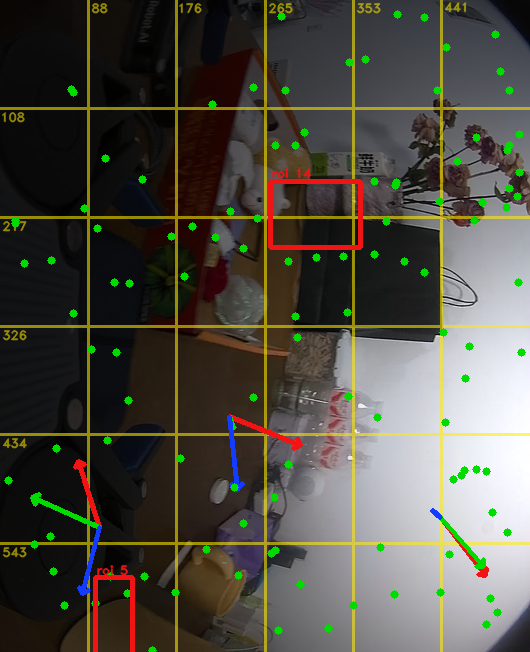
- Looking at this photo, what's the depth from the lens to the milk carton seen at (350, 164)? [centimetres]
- The camera is 66.5 centimetres from the milk carton seen at (350, 164).
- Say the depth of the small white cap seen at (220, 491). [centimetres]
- Approximately 40.6 centimetres.
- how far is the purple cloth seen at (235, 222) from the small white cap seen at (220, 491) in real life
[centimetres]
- roughly 38.2 centimetres
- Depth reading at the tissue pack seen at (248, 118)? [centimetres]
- Somewhere near 29.3 centimetres.
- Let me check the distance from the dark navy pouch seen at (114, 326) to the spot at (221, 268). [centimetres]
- Straight line: 13.2 centimetres.
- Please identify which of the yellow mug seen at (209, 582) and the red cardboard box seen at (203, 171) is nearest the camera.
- It's the red cardboard box.
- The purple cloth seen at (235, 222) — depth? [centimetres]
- 37.1 centimetres or so.
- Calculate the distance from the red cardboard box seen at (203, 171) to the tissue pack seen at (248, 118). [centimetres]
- Straight line: 14.3 centimetres.
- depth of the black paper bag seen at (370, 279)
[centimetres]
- Close to 58.6 centimetres.
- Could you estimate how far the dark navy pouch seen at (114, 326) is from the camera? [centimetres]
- 19.0 centimetres.
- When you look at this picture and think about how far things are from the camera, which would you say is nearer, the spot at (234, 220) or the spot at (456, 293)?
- Closer: the spot at (234, 220)
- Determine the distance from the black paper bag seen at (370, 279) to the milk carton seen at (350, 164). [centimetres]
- It's about 33.3 centimetres.
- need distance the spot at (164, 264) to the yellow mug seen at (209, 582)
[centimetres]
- Roughly 42.0 centimetres.
